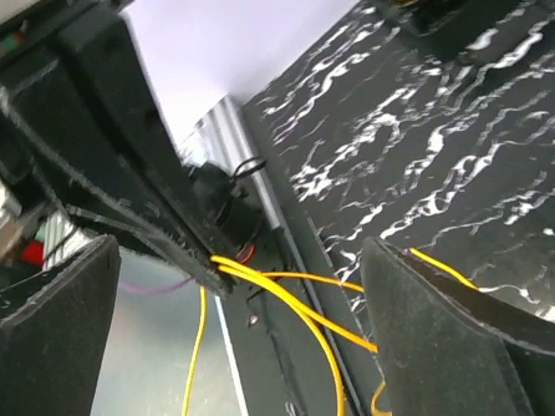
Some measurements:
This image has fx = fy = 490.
how far away is the spot at pixel (278, 181) from the camera in this shot
Measure in meters. Digits only.
Answer:
0.694
What is the depth value of the spot at pixel (57, 359)? Measure in meters. Digits only.
Answer:
0.096
Which is farther away in this picture, the spot at pixel (258, 361) or the spot at pixel (534, 197)?
Answer:
spot at pixel (258, 361)
